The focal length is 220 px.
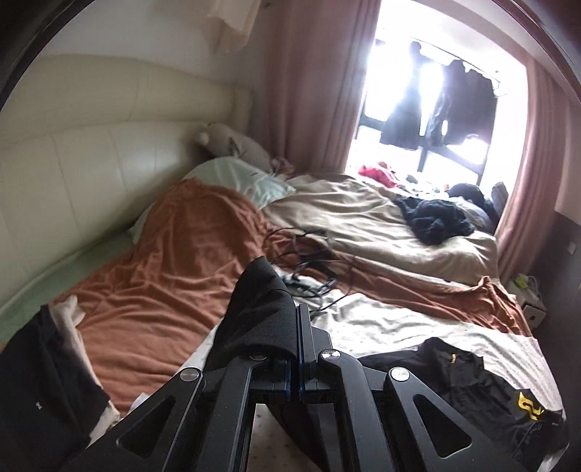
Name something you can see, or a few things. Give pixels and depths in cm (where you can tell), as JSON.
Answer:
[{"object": "orange-brown blanket", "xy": [174, 254], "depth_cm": 55.1}, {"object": "cream padded headboard", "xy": [91, 156]}, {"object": "beige duvet", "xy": [360, 218], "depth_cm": 99.3}]

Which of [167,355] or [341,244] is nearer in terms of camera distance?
[167,355]

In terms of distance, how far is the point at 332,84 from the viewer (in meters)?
1.020

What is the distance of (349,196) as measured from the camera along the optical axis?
1.099m

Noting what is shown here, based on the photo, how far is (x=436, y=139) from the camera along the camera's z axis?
1.467m

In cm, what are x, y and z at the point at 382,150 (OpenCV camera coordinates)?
(87.3, -96.9, 184.9)

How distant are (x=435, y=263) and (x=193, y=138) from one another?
1.162 m

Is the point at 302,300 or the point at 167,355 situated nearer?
the point at 167,355

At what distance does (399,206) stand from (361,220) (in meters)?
0.403

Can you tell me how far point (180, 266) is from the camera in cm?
53.7

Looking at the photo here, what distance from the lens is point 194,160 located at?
89.2cm

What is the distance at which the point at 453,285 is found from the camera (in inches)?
26.45

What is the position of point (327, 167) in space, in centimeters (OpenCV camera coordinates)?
(21.8, -50.5, 127.1)

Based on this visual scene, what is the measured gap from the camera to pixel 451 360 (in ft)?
1.360

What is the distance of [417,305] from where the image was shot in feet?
1.948

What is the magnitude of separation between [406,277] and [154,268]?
76.3 cm

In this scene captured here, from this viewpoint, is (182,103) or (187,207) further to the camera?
(182,103)

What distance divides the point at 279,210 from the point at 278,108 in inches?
30.70
